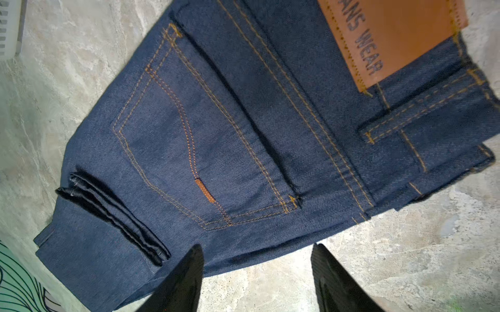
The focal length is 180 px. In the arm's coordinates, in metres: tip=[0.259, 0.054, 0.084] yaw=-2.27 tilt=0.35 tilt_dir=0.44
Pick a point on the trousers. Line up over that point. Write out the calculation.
Trousers: pixel (233, 150)
Where the gripper would land: (277, 192)
Error right in the image: about -0.040 m
Error up in the image: about 0.033 m
Image right, in the arm's axes = (cos(yaw), sin(yaw)) = (cos(-2.27), sin(-2.27)) = (-0.644, -0.765)
Image up, in the arm's axes = (-sin(yaw), cos(yaw)) = (0.765, -0.644)
Move = error right * image right + error up * image up = -0.040 * (-0.644, -0.765) + 0.033 * (0.765, -0.644) = (0.051, 0.009) m
Goal = tip + move = (0.259, 0.054) + (0.051, 0.009) = (0.310, 0.063) m
Length of the move = sqrt(0.051^2 + 0.009^2) = 0.052 m
Lined up to begin with (within 0.02 m)? 0.052 >= 0.02, so no
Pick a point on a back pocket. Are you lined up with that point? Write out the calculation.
Back pocket: pixel (195, 151)
Where the gripper would land: (277, 192)
Error right in the image: about -0.082 m
Error up in the image: about 0.026 m
Image right, in the arm's axes = (cos(yaw), sin(yaw)) = (cos(-2.27), sin(-2.27)) = (-0.644, -0.765)
Image up, in the arm's axes = (-sin(yaw), cos(yaw)) = (0.765, -0.644)
Move = error right * image right + error up * image up = -0.082 * (-0.644, -0.765) + 0.026 * (0.765, -0.644) = (0.073, 0.046) m
Goal = tip + move = (0.259, 0.054) + (0.073, 0.046) = (0.332, 0.100) m
Length of the move = sqrt(0.073^2 + 0.046^2) = 0.086 m
Lined up (within 0.02 m)? 0.086 >= 0.02, so no
